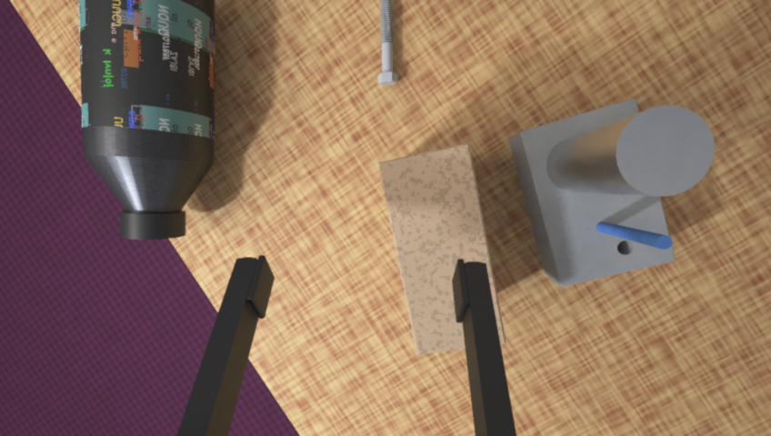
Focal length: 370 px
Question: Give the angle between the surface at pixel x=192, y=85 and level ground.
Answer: 74 deg

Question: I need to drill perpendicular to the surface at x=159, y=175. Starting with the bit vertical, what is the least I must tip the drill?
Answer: 53 deg

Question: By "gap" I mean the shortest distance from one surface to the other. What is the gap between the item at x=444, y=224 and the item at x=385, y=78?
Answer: 4.5 cm

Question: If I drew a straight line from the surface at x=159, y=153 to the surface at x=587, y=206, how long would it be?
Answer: 20.1 cm

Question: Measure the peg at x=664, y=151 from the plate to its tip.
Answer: 6.6 cm

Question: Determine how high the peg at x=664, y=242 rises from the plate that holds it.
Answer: 4.7 cm

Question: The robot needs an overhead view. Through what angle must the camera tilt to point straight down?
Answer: 9 deg

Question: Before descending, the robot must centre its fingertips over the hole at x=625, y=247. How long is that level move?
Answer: 11.2 cm

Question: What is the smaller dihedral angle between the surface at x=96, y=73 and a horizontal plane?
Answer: 8 deg

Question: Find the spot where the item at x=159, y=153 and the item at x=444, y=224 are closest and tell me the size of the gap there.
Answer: 9.6 cm

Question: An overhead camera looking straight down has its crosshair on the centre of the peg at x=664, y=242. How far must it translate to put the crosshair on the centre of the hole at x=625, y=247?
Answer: 1.4 cm

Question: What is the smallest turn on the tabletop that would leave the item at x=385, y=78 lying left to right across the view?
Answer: 89 deg

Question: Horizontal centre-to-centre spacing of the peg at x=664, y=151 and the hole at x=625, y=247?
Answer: 4.5 cm

